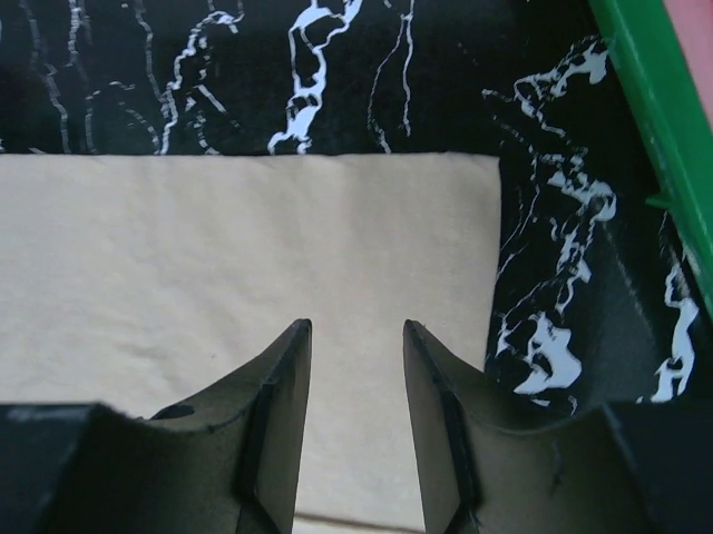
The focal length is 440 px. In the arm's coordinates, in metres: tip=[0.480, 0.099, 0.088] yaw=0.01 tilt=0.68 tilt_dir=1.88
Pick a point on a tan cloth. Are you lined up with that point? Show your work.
Tan cloth: pixel (152, 272)
Where the gripper would land if lowered vertically: (392, 279)
Error right in the image ≈ -0.141 m
Error up in the image ≈ -0.002 m
Image right, in the arm's axes = (cos(yaw), sin(yaw)) = (cos(0.01), sin(0.01)) = (1.000, 0.010)
Image up, in the arm's axes = (-sin(yaw), cos(yaw)) = (-0.010, 1.000)
Move = error right * image right + error up * image up = -0.141 * (1.000, 0.010) + (-0.002) * (-0.010, 1.000) = (-0.141, -0.003) m
Target = tip + move = (0.480, 0.099) + (-0.141, -0.003) = (0.339, 0.096) m
Length of the move = sqrt((-0.141)^2 + (-0.003)^2) = 0.141 m
Lined up (within 0.02 m)? 0.141 >= 0.02, so no
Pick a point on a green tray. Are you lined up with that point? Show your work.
Green tray: pixel (637, 28)
Where the gripper would land if lowered vertically: (392, 279)
Error right in the image ≈ 0.079 m
Error up in the image ≈ 0.089 m
Image right, in the arm's axes = (cos(yaw), sin(yaw)) = (cos(0.01), sin(0.01)) = (1.000, 0.010)
Image up, in the arm's axes = (-sin(yaw), cos(yaw)) = (-0.010, 1.000)
Move = error right * image right + error up * image up = 0.079 * (1.000, 0.010) + 0.089 * (-0.010, 1.000) = (0.078, 0.090) m
Target = tip + move = (0.480, 0.099) + (0.078, 0.090) = (0.558, 0.189) m
Length of the move = sqrt(0.078^2 + 0.090^2) = 0.119 m
Lined up (within 0.02 m)? 0.119 >= 0.02, so no
